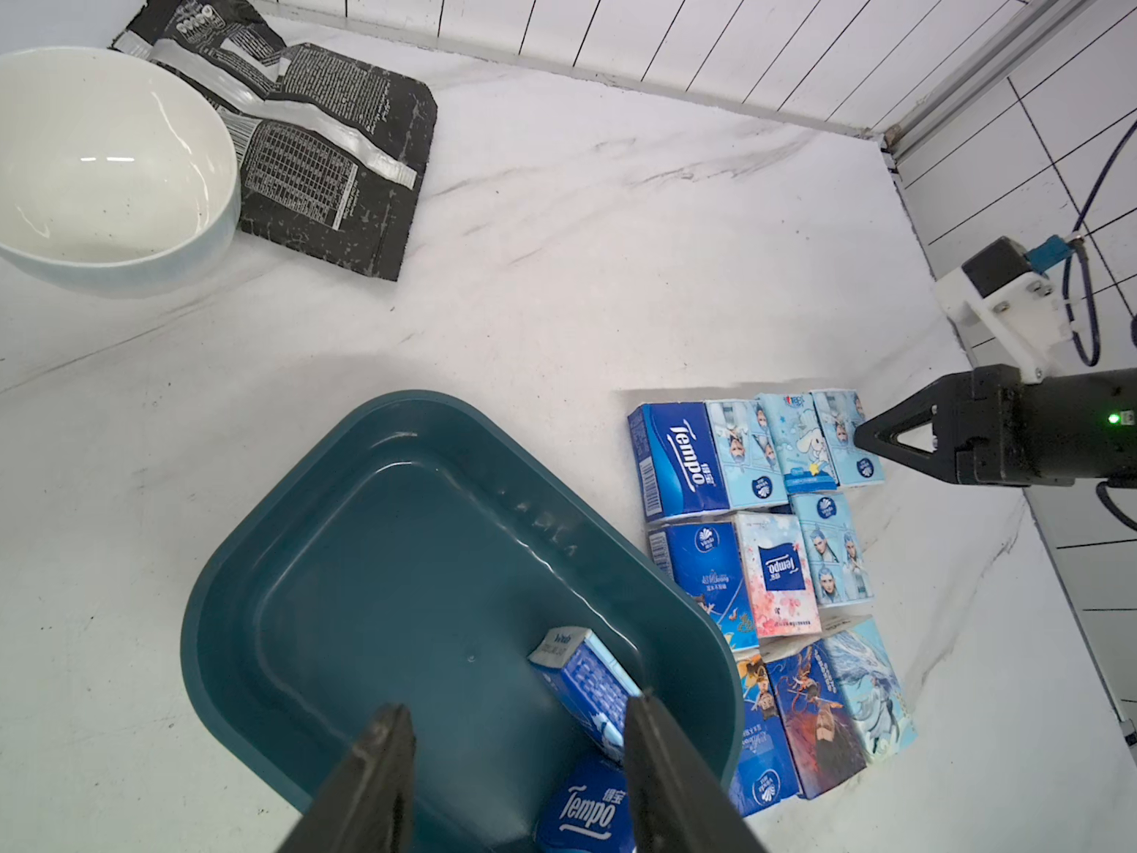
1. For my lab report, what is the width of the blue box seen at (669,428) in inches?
2.1in
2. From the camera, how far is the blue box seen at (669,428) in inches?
12.9in
